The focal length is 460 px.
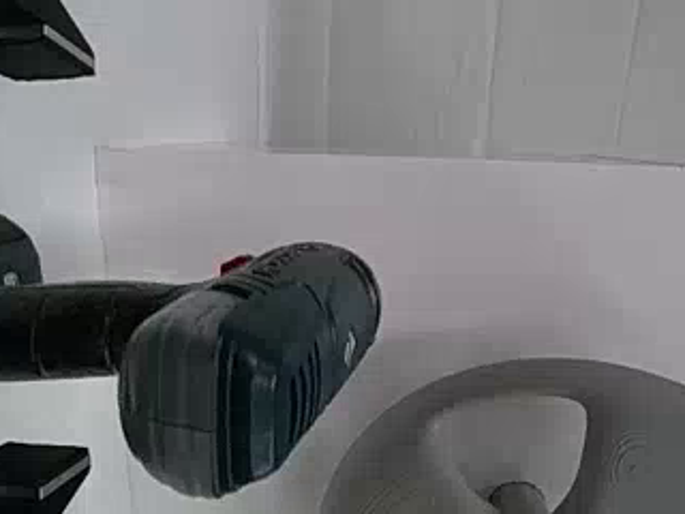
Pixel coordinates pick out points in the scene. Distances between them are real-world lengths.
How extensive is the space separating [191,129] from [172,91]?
5.3 cm

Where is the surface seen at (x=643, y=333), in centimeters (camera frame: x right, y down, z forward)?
(19.7, 5.0, 30.9)

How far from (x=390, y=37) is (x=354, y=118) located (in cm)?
14.7

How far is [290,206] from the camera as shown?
0.292 meters

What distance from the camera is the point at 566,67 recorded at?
803 millimetres

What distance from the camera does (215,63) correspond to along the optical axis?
54.6cm

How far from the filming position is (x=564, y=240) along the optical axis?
29.5cm

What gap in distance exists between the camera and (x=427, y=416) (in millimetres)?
253

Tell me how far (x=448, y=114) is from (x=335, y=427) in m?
0.646

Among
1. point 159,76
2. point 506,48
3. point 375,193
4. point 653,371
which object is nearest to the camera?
point 375,193

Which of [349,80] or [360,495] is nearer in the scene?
[360,495]

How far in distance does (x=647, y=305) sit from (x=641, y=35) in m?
0.696

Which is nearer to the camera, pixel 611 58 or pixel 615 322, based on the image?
pixel 615 322

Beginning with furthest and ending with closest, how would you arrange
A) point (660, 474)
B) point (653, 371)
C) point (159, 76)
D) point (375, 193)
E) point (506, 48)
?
point (506, 48), point (159, 76), point (653, 371), point (375, 193), point (660, 474)

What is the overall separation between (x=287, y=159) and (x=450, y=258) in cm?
12.0

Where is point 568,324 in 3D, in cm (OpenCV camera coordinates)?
(14.8, 4.4, 30.9)

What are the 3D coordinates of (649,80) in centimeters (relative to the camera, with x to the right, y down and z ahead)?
(52.0, -30.0, 80.4)

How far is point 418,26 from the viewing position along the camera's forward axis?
791 mm

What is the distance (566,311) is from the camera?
0.307 meters

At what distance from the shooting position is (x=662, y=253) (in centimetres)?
29.6

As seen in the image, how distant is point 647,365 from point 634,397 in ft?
0.346

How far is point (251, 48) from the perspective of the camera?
0.724 metres

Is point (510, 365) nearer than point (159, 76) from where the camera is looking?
Yes
